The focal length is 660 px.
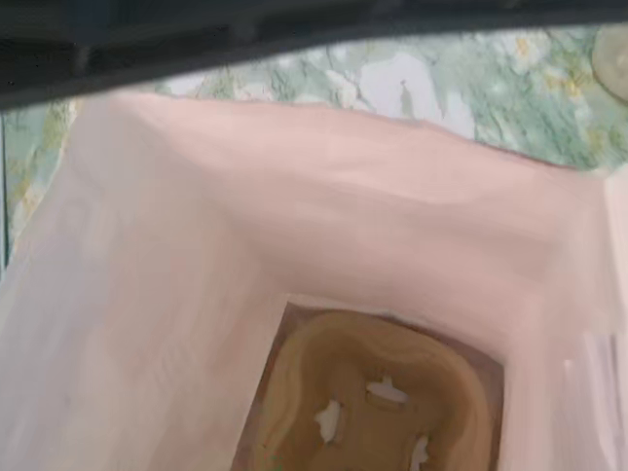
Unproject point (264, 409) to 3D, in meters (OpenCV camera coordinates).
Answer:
(-0.027, 0.081, 0.345)

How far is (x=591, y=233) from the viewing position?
14.5 centimetres

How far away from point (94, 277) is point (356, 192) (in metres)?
0.08

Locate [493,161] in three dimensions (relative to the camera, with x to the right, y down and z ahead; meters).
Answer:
(0.037, -0.016, 0.145)

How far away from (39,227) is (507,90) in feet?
1.11

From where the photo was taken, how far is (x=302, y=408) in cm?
35.2

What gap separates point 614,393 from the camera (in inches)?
5.14

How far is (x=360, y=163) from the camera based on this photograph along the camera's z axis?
0.16 m

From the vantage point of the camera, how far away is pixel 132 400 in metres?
0.22

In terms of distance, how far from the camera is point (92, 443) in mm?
202

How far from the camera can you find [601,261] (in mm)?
139

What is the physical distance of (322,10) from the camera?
0.213 ft

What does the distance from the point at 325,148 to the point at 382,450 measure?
0.802 ft

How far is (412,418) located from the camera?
37.2cm

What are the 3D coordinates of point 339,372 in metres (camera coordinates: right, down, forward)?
(0.012, 0.069, 0.382)
